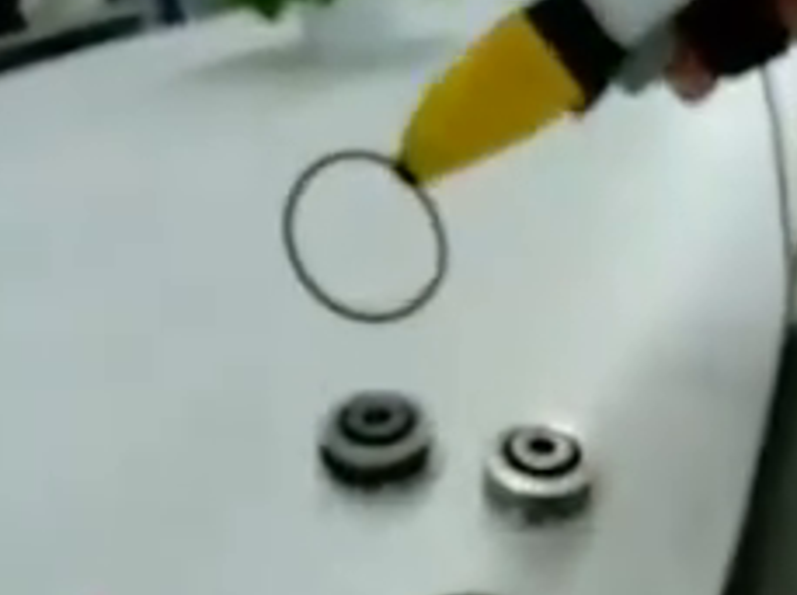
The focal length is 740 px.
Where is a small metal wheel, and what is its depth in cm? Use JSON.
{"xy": [374, 443], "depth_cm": 26.5}
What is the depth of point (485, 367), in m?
0.340
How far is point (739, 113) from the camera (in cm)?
75.8
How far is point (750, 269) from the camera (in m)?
0.430
